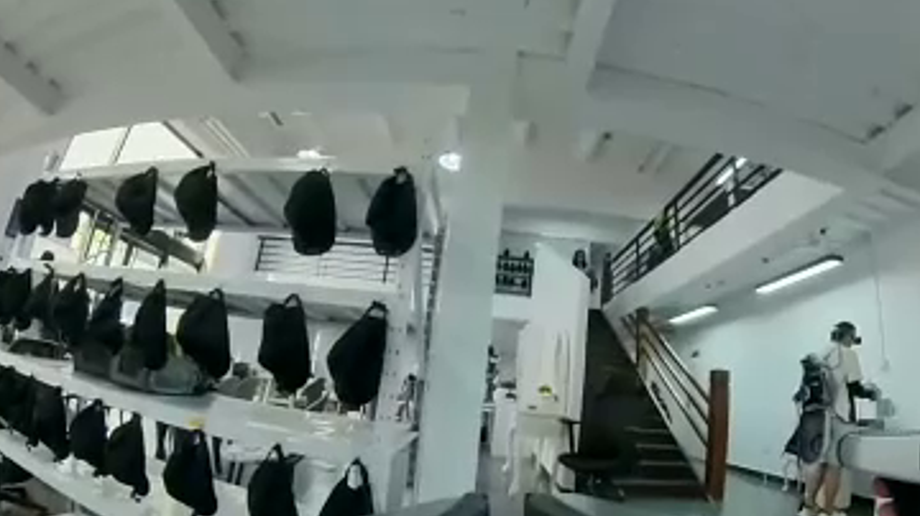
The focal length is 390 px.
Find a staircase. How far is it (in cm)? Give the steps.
Location: (619, 407)
Edges: (581, 444), (652, 402)
Size in the image = √((652 - 581)² + (444 - 402)²) = 82 px
True size ≈ 68.1 cm
Distance from the camera = focal length · true size / size in the image = 390 · 68.1 / 82 = 323.9 cm
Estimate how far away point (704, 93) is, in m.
1.793
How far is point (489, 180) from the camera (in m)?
1.651
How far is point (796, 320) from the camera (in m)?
3.956
